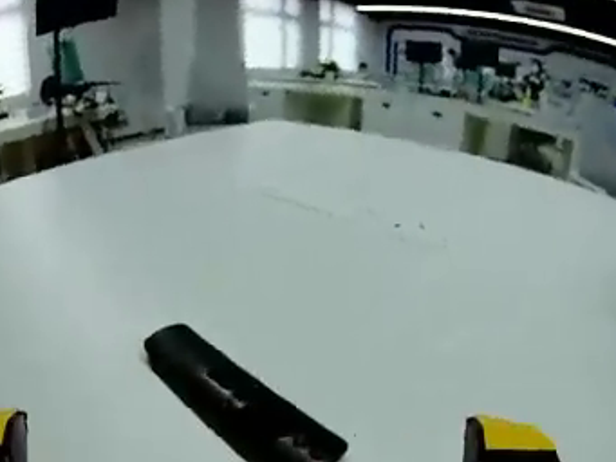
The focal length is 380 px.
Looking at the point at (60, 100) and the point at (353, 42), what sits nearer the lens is the point at (60, 100).
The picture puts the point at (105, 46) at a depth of 117.3 in.
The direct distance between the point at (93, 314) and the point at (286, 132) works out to 32.4 in.
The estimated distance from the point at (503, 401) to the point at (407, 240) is 9.4 in.
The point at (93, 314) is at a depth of 10.7 in.
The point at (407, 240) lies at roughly 17.1 in from the camera.
